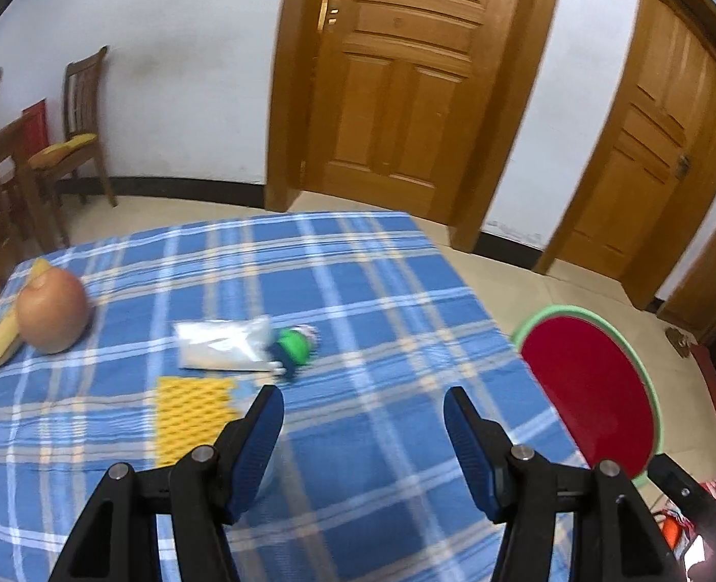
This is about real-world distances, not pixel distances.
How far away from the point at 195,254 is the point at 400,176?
1.33 meters

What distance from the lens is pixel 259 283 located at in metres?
0.27

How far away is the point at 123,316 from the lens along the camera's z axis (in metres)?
0.22

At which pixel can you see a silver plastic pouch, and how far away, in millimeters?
(220, 343), 189 millimeters

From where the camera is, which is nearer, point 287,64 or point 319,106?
point 287,64

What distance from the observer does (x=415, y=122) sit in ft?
4.14

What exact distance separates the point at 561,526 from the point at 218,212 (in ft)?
5.19

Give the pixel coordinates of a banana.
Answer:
(0,338)

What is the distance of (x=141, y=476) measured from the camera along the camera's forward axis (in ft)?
0.20

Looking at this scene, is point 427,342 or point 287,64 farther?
point 287,64

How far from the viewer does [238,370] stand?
0.20m

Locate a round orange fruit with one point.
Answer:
[51,309]

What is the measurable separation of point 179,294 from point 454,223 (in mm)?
1376

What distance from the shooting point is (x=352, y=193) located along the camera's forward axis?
1.55 m

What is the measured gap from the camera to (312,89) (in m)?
1.22

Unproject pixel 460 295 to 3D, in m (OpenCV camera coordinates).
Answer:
(0.102, 0.004, 0.304)

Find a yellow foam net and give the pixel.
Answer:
(192, 418)

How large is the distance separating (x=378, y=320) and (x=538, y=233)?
1.34 metres

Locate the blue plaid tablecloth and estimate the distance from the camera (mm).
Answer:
(350, 462), 170 mm

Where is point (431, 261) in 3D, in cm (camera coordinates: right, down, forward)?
(8.1, -3.3, 34.0)

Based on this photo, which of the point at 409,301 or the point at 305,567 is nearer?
the point at 305,567

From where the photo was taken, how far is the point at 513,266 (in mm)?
1401
